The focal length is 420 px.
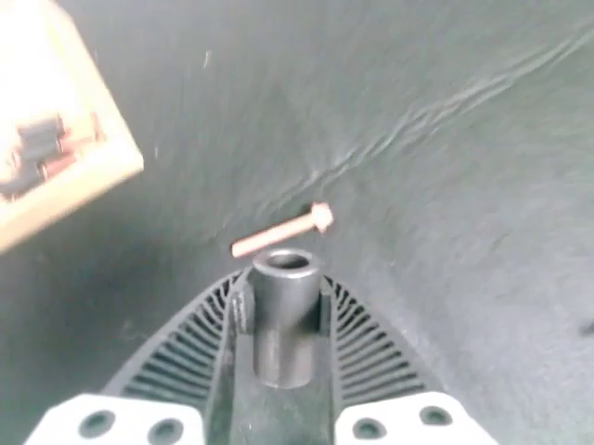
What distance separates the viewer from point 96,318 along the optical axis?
322 mm

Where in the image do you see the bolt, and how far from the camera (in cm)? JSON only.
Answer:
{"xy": [280, 233], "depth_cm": 30.7}

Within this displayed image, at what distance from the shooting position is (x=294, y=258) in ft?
0.44

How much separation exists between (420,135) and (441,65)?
0.05 m

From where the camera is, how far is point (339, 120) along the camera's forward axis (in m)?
0.32

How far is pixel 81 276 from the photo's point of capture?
32.9 centimetres

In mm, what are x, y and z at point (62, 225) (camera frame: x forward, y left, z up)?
(338, 183, -8)

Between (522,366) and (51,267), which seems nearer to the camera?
(522,366)

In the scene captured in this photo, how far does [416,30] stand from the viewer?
0.31m

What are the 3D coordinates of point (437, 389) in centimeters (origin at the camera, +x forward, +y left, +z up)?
(8.3, -2.9, -3.4)

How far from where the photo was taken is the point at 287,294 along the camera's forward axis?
0.12 m

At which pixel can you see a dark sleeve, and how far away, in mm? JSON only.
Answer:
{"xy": [280, 320], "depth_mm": 124}

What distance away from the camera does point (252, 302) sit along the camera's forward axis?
12.7 cm

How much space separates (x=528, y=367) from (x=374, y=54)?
9.50 inches

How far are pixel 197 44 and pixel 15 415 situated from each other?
0.32 m

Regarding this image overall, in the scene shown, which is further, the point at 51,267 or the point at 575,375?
the point at 51,267

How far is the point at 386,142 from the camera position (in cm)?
30.9

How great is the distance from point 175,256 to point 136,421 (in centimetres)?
25.6
